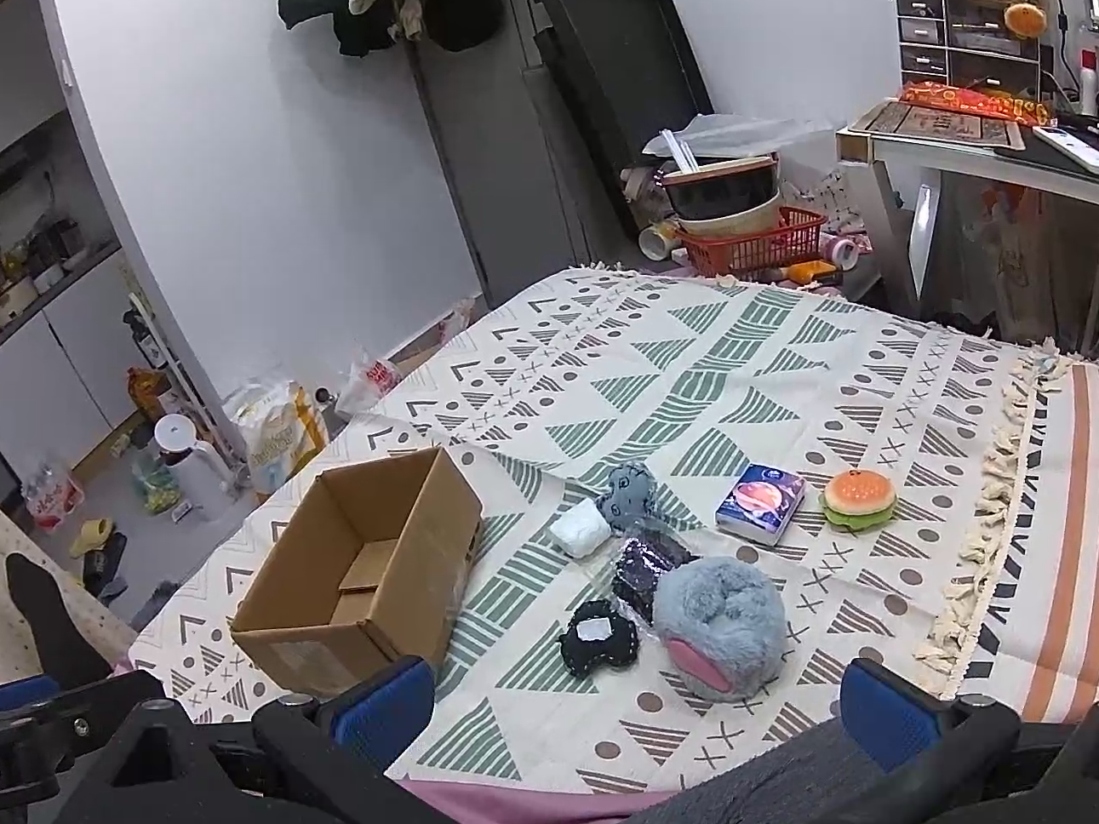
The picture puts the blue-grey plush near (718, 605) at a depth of 39.4 cm.
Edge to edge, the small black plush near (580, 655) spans 5.3 cm.
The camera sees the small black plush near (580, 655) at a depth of 43.2 cm.
